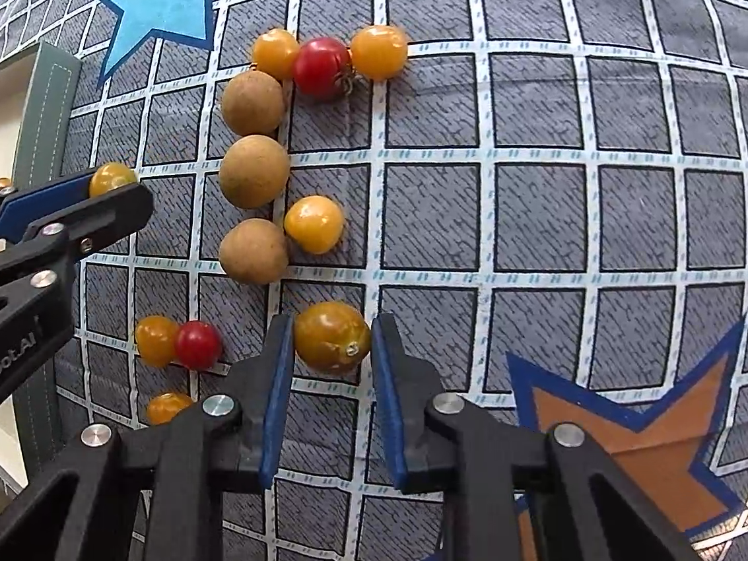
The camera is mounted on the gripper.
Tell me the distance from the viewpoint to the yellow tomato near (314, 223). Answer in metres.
Approximately 0.14 metres.

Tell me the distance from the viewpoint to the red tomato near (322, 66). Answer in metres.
Approximately 0.14 metres.

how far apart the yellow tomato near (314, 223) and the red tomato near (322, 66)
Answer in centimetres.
Approximately 6 centimetres.

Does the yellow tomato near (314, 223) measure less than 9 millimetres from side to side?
no

